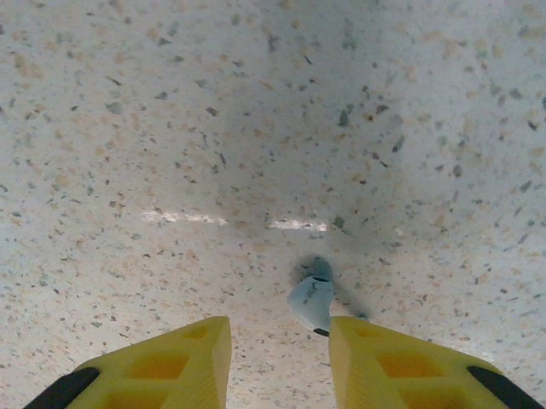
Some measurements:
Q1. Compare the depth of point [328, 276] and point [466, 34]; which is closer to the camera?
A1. Point [466, 34]

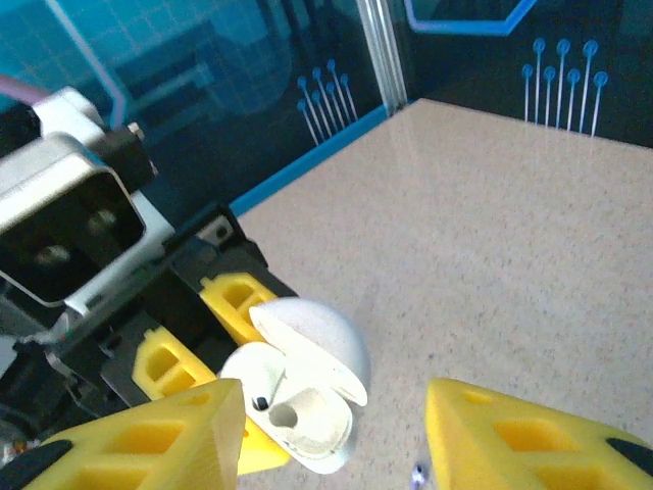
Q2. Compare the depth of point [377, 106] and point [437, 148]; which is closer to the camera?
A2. Point [437, 148]

